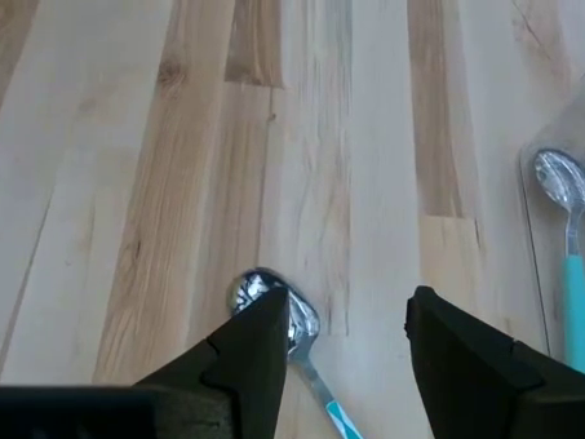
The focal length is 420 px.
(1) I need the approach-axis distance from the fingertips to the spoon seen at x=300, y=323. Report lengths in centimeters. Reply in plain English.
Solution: The spoon seen at x=300, y=323 lies ahead of the gripper tips, along the gripper axis, by 9.4 centimeters.
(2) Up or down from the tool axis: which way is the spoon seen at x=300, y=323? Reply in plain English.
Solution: For pointing at the spoon seen at x=300, y=323, the required vertical shift in gripper coordinates is down.
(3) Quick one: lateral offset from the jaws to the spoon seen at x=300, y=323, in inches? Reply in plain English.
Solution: Laterally, the spoon seen at x=300, y=323 lies away from the gripper tips by 0.6 inches left.
